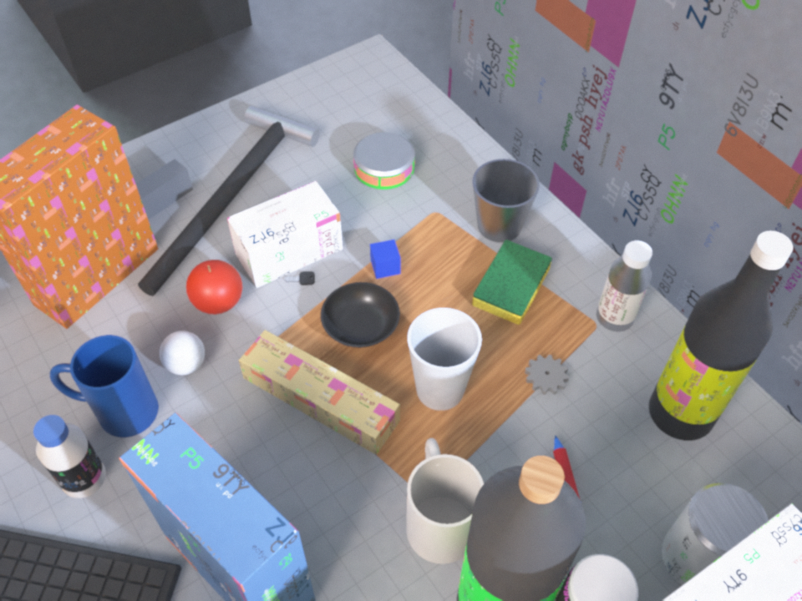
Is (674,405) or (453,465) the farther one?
(674,405)

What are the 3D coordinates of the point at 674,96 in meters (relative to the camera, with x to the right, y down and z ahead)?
(0.359, -0.268, 1.133)

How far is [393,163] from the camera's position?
117.6cm

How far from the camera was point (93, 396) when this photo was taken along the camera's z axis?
0.90 meters

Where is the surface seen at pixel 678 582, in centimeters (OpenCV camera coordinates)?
(28.0, 28.4, 87.1)

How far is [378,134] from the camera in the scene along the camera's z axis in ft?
3.96

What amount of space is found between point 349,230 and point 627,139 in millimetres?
434

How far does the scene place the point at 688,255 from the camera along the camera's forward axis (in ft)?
4.13

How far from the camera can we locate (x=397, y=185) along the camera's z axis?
118.8cm

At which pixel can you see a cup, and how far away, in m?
[503,190], 1.147 m

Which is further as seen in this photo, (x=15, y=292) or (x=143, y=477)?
(x=15, y=292)

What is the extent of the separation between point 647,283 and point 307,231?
0.41 metres

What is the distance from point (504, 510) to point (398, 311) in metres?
0.43

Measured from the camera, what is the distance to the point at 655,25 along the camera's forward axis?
1.10m

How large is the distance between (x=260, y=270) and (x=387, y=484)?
0.32 meters

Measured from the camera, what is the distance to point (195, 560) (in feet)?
2.69

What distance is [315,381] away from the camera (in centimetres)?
96.5

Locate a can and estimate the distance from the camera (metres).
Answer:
[383,160], 1.179 metres

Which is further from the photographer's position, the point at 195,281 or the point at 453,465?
the point at 195,281
